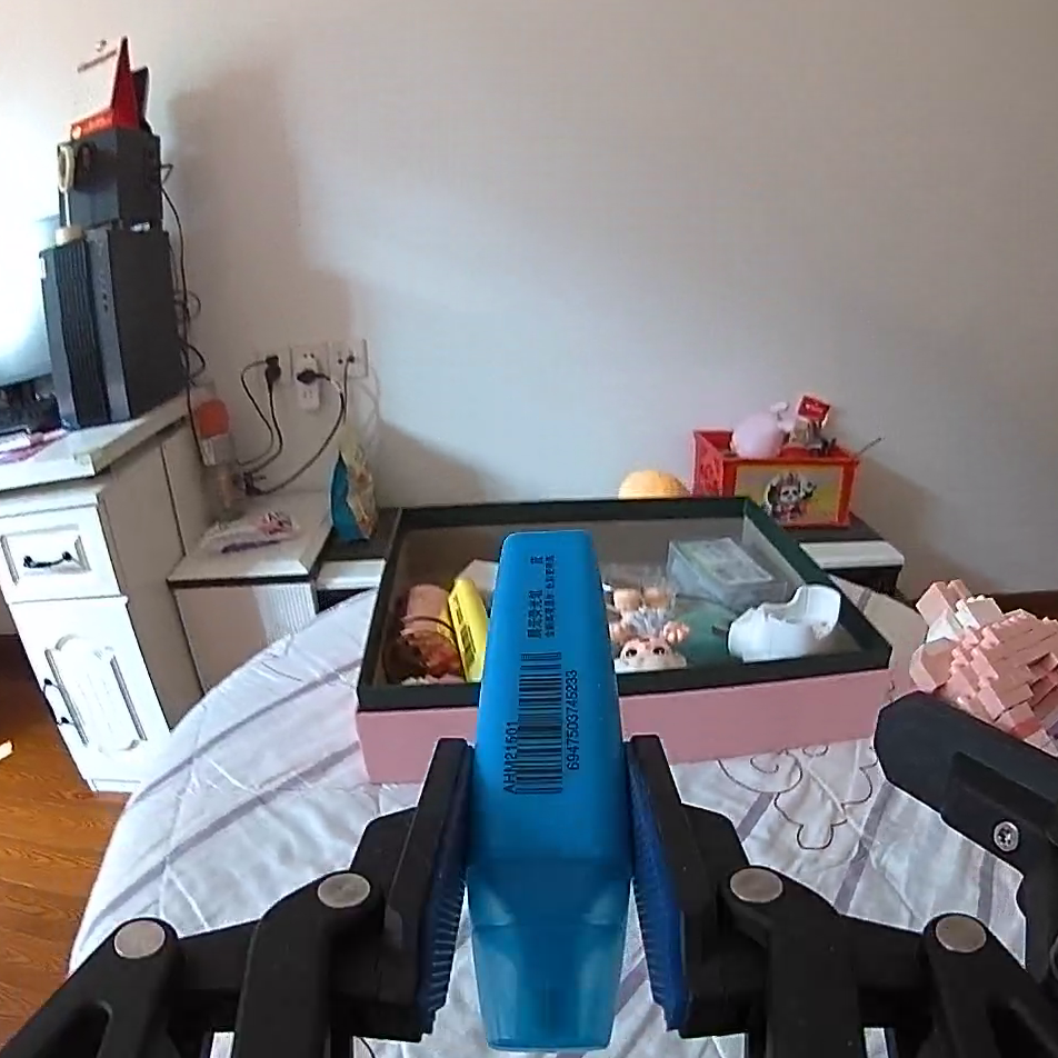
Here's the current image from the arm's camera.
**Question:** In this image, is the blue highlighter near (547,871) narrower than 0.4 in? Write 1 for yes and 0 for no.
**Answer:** 0

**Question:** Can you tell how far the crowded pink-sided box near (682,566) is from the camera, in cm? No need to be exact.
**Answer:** 49

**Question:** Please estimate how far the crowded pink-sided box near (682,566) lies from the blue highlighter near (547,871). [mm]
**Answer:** 413

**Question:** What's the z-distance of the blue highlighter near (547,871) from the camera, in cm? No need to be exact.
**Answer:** 9

